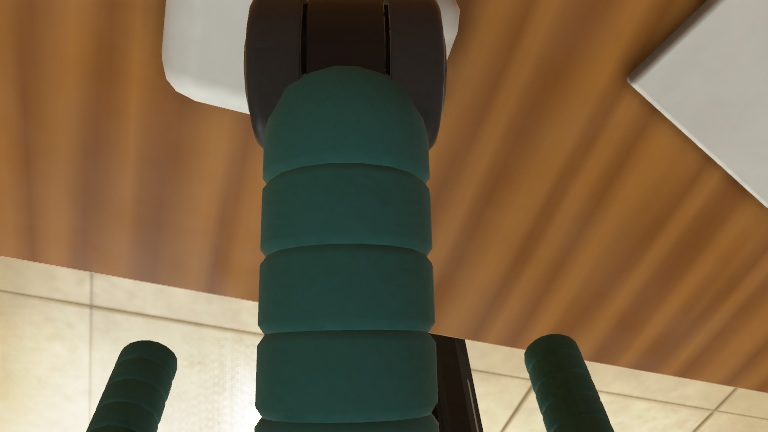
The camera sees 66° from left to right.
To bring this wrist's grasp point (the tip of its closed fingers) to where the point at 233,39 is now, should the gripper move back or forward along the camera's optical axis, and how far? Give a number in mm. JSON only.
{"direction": "forward", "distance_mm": 63}

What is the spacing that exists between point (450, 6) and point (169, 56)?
97 millimetres

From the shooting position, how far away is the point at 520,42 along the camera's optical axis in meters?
0.231

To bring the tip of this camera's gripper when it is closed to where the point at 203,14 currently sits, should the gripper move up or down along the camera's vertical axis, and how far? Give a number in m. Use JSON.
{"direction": "up", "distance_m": 0.075}

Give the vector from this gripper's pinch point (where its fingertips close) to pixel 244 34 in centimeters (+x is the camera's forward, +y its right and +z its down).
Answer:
(6.2, -3.9, -7.0)

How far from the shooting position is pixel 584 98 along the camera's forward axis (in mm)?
246

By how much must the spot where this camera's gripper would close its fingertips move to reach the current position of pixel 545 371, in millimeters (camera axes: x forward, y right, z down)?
(7, 45, 26)

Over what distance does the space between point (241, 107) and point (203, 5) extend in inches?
1.49

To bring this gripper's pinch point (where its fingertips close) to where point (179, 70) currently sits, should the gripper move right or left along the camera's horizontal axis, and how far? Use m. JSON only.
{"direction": "left", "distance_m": 0.063}

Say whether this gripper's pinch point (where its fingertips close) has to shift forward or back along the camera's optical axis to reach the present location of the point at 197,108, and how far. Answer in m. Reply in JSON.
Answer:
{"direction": "forward", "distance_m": 0.109}

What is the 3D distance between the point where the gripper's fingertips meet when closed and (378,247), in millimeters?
91

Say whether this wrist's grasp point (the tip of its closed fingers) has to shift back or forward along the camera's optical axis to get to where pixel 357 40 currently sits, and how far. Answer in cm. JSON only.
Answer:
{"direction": "back", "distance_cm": 8.6}

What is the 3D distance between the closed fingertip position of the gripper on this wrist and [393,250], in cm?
9.1

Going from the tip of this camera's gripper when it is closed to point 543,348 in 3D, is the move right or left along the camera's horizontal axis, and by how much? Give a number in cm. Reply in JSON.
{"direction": "right", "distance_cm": 4.6}

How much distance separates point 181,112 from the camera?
0.794ft

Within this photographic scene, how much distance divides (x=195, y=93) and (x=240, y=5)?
3.7 centimetres

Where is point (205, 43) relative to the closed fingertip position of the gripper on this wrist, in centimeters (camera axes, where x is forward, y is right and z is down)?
(6.3, -5.2, -6.8)

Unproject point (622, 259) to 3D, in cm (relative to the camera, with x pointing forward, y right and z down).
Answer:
(29.8, 12.1, 2.2)

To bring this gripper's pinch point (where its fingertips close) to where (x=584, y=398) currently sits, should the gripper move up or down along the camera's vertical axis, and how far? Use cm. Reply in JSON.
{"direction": "down", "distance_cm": 3.0}

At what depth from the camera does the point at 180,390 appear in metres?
1.644
